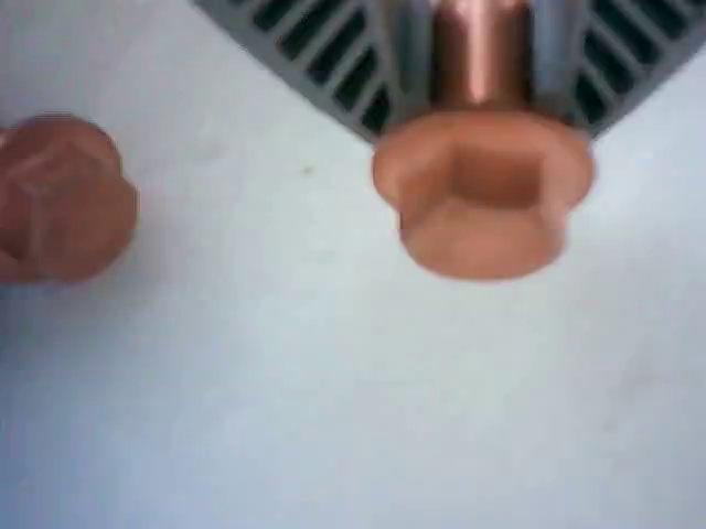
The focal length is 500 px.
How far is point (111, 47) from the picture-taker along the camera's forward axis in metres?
0.129

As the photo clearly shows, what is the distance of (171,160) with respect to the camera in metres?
0.139

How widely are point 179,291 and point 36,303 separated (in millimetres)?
43

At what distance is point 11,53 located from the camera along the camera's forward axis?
0.424 feet

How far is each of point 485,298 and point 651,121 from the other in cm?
6.7

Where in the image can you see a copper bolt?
(482,194)

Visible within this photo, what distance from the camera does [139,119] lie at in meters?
0.135

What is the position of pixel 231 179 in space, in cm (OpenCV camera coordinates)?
(-3.5, -2.4, 14.2)

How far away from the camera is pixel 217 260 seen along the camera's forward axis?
0.149 m

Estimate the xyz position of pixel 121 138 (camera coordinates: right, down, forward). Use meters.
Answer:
(-0.063, -0.035, 0.137)

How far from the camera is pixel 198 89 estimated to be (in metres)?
0.134

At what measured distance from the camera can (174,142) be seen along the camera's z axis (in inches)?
5.42

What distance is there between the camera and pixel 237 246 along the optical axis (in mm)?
148

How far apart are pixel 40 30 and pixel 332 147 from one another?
80 mm
